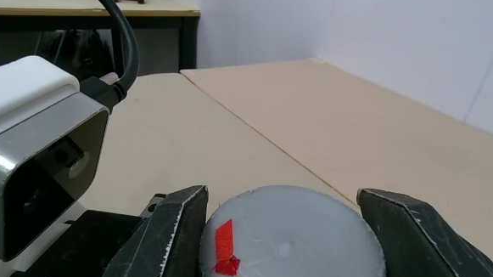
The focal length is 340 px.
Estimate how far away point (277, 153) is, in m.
0.452
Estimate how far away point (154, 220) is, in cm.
7.4
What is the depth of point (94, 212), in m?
0.149
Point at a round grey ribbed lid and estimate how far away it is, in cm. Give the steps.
Location: (293, 263)
Edge pixels: (200, 267), (384, 270)
Span in pixels = √((384 - 200)² + (270 - 267)²) = 184 px
Real span ≈ 4.3 cm
Depth = focal length × real span / span in pixels = 340 × 4.3 / 184 = 7.9 cm
